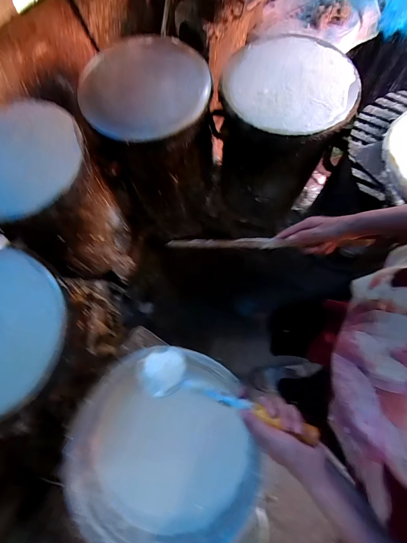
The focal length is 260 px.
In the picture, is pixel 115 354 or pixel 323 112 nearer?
pixel 323 112

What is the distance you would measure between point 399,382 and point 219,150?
139.3 centimetres

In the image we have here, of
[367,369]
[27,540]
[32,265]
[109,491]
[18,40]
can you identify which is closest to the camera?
[367,369]

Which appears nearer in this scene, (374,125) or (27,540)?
(374,125)

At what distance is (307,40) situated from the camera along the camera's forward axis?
80.4 centimetres

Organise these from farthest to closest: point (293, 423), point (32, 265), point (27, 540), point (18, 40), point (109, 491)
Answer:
point (27, 540) → point (18, 40) → point (109, 491) → point (32, 265) → point (293, 423)

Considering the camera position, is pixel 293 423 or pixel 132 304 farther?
pixel 132 304

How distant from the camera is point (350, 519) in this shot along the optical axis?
330mm

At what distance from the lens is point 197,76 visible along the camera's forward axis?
31.33 inches

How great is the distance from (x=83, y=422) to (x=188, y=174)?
0.83 metres

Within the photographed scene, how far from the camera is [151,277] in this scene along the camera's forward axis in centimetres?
151.3

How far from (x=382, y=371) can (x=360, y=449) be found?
9.1cm

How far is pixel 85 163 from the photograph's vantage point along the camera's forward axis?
753 millimetres

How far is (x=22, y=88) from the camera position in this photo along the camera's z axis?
3.092 ft

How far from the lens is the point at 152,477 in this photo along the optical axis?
0.74 meters

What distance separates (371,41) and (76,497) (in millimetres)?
2082

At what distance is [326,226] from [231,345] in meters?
0.97

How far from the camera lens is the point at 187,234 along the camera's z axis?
1327mm

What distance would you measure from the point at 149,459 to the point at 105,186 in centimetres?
86.0

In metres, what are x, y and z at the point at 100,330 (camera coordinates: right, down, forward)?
(-0.303, 0.172, 0.773)

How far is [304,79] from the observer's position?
2.359ft

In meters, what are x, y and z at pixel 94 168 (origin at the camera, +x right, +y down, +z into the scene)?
(-0.344, -0.326, 0.835)

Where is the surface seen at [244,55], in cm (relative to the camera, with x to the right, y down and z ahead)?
(12.3, -64.4, 78.7)
